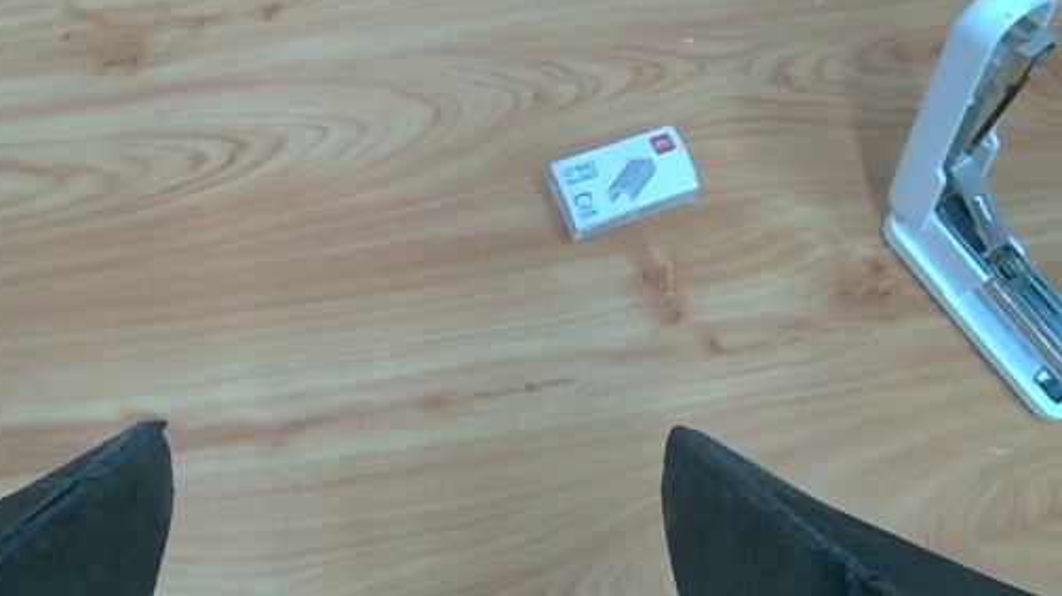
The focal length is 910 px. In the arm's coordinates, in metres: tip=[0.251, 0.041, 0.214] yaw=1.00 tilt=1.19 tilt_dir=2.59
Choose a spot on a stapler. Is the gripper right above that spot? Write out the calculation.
Stapler: pixel (1041, 348)
Where the gripper would land: (438, 540)
Error right in the image ≈ 0.231 m
Error up in the image ≈ 0.071 m
Image right, in the arm's axes = (cos(yaw), sin(yaw)) = (cos(1.00), sin(1.00)) = (0.540, 0.841)
Image up, in the arm's axes = (-sin(yaw), cos(yaw)) = (-0.841, 0.540)
Move = error right × image right + error up × image up = 0.231 × (0.540, 0.841) + 0.071 × (-0.841, 0.540) = (0.065, 0.233) m
New position = tip + move = (0.251, 0.041) + (0.065, 0.233) = (0.316, 0.274) m
Length of the move = √(0.065² + 0.233²) = 0.242 m
Lined up (within 0.02 m)? 0.242 ≥ 0.02, so no
